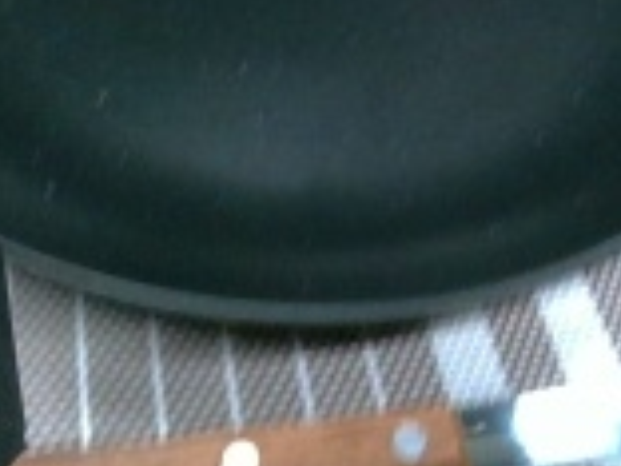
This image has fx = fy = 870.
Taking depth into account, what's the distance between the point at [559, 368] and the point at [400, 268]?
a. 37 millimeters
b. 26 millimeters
a
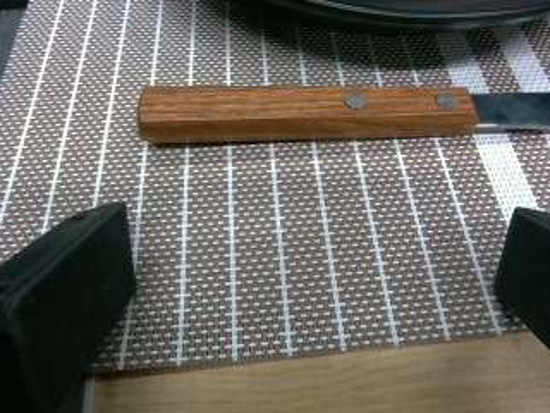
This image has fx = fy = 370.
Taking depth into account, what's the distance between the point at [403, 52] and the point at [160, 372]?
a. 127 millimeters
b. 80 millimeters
a
